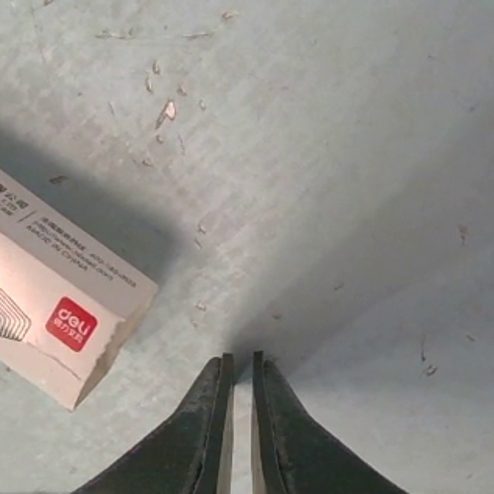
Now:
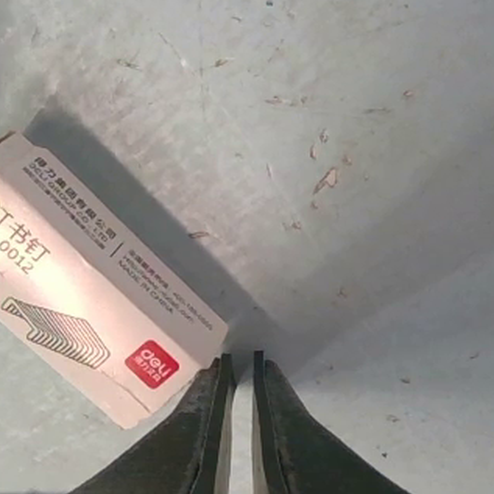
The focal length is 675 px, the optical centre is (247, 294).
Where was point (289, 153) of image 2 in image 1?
[126, 88]
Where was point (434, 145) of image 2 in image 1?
[260, 67]
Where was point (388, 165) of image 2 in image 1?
[221, 92]
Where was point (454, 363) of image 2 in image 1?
[320, 296]
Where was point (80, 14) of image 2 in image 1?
out of view
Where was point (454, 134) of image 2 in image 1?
[277, 54]
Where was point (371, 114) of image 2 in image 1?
[196, 40]
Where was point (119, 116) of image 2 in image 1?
out of view
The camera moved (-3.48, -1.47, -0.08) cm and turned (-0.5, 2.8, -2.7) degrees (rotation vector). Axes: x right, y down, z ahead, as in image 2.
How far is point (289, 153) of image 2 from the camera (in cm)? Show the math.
Match in image 1: (126, 88)
Lens distortion: small
With the camera's turn undone = (126, 88) rotated by (0.5, -2.8, 2.7) degrees = (101, 73)
Disparity in x = 101 - 289 = -188 px
Pixels from centre = 101 - 247 = -146 px
Depth = (focal length * move right - pixels from centre * move ahead) / disparity = (675 * (-3.48) - (-146) * (-0.08)) / (-188) = (-2349 - 11.68) / (-188) = -2360.68 / (-188) = 12.6 cm
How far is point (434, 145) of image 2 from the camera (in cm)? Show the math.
Match in image 1: (260, 67)
Lens distortion: small
With the camera's turn undone = (260, 67) rotated by (0.5, -2.8, 2.7) degrees = (238, 61)
Disparity in x = 238 - 434 = -196 px
Pixels from centre = 238 - 247 = -9 px
Depth = (focal length * move right - pixels from centre * move ahead) / disparity = (675 * (-3.48) - (-9) * (-0.08)) / (-196) = (-2349 - 0.72) / (-196) = -2349.72 / (-196) = 12.0 cm
